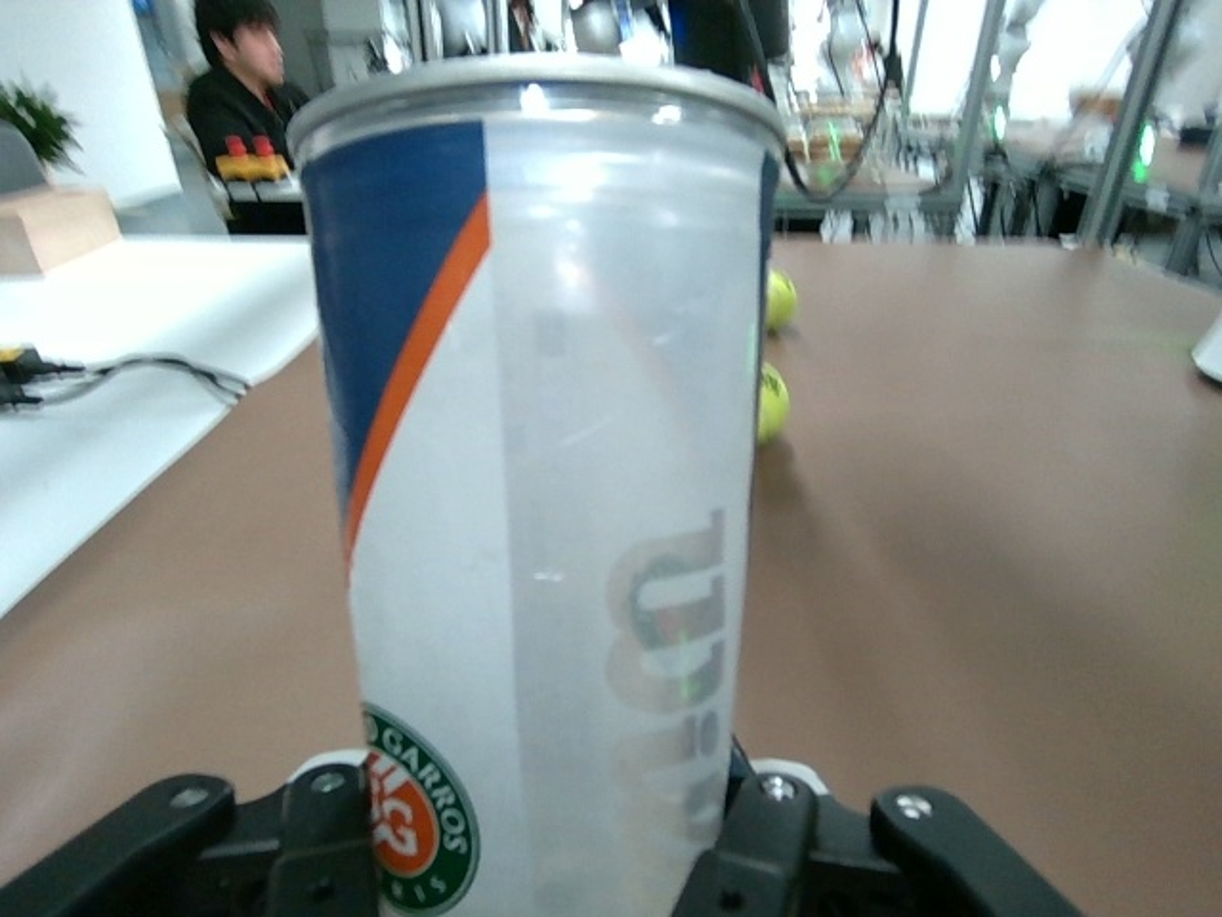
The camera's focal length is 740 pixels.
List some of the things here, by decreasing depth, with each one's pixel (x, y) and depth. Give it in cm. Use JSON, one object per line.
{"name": "cardboard box", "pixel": [42, 230], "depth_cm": 113.4}
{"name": "black cable", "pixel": [226, 386], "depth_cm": 72.8}
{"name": "yellow tennis ball", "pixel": [774, 405], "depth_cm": 61.7}

